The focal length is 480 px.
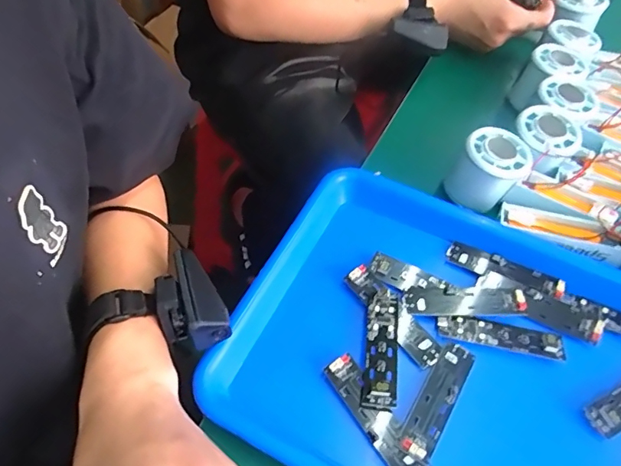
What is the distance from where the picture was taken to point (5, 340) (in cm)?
23.9

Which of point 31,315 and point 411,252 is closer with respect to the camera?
point 31,315

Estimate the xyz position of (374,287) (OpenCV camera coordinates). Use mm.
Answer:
(51, 45, 395)

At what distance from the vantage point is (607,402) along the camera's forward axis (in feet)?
1.159

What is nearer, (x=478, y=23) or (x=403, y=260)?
(x=403, y=260)

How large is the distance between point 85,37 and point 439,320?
31.5cm

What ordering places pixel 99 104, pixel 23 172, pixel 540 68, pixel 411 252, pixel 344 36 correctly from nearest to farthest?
pixel 23 172 → pixel 99 104 → pixel 411 252 → pixel 540 68 → pixel 344 36

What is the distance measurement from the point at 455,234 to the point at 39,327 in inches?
13.13

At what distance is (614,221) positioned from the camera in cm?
43.8

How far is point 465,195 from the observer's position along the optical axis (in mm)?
475

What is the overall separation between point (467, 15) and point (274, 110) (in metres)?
0.267

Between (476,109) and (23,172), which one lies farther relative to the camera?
(476,109)

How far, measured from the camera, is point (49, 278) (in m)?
0.252

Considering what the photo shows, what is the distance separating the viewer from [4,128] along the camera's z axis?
0.706 feet

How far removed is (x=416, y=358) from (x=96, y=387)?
22.5 centimetres

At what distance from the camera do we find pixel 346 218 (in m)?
0.448

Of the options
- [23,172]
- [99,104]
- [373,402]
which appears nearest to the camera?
[23,172]

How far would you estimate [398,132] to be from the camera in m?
0.606

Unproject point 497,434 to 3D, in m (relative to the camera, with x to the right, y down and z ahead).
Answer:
(0.136, 0.148, 0.363)

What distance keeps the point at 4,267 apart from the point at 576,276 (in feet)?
1.336

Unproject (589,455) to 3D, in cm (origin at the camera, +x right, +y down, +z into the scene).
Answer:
(19.0, 15.2, 34.2)

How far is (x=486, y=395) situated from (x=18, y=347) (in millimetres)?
320

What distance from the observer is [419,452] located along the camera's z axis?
12.57 inches
